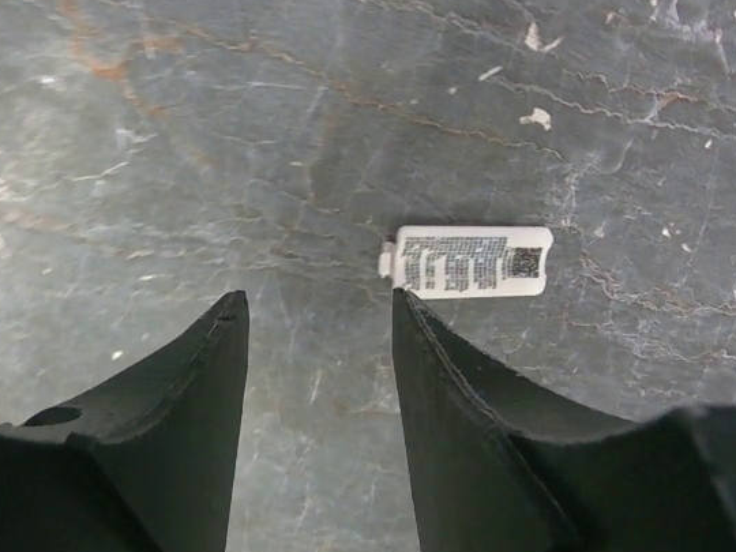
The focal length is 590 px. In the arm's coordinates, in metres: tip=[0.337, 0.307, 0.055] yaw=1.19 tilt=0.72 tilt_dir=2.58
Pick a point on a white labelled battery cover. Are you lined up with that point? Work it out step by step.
White labelled battery cover: pixel (446, 261)
Spot straight below the gripper: (301, 266)
Offset right in the image ≈ 0.047 m
Offset up in the image ≈ 0.001 m
Image right, in the arm's axes = (cos(yaw), sin(yaw)) = (cos(1.19), sin(1.19)) = (0.372, 0.928)
Image up, in the arm's axes = (-sin(yaw), cos(yaw)) = (-0.928, 0.372)
Move = offset right * image right + offset up * image up = 0.047 * (0.372, 0.928) + 0.001 * (-0.928, 0.372) = (0.017, 0.044) m
Goal = tip + move = (0.337, 0.307) + (0.017, 0.044) = (0.354, 0.351) m
Distance to move = sqrt(0.017^2 + 0.044^2) = 0.047 m
Lined up (within 0.02 m)? 0.047 >= 0.02, so no
